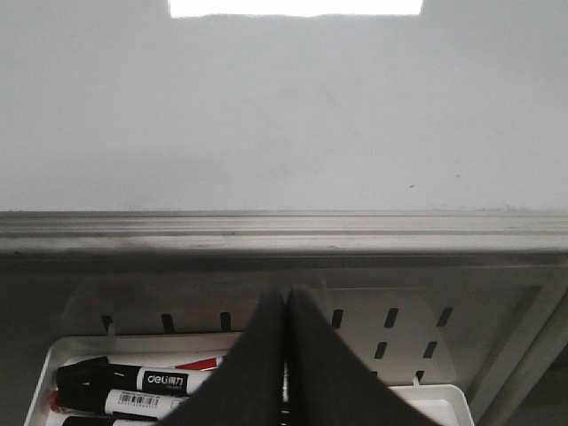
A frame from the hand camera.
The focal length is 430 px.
Looking through the camera, the spot at column 398, row 214 is about 201 mm away.
From the lens, the spot at column 533, row 157 is about 212 mm away.
The spot at column 48, row 360 has a depth from the camera of 295 mm.
The camera is separated from the spot at column 466, row 157 by 208 mm.
The distance separating the spot at column 466, row 157 and the spot at column 78, row 269 is roughly 191 mm.
The range from the camera to the spot at column 78, row 269 is 207 mm.
